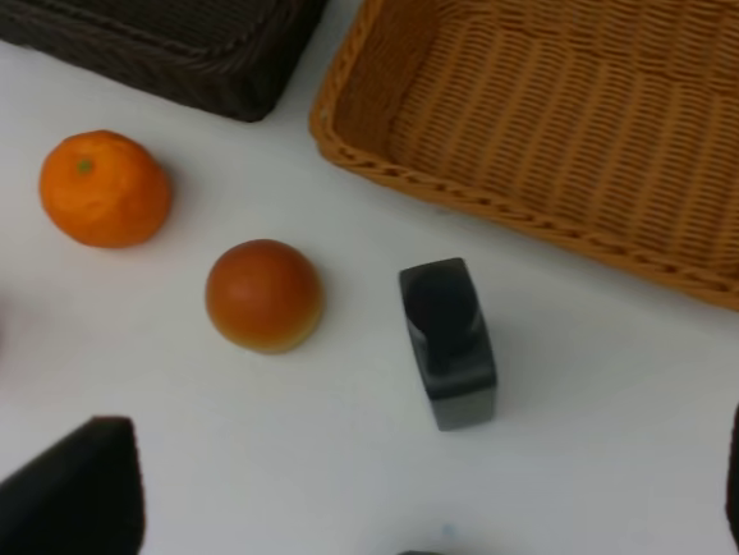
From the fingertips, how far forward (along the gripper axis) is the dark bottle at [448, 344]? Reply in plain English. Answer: Depth-wise, along the approach, the dark bottle at [448, 344] lies in front of the fingers by 19.0cm.
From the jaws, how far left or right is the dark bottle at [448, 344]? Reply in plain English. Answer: Lining my fingers up with the dark bottle at [448, 344] takes a sideways move of 1.3cm right.
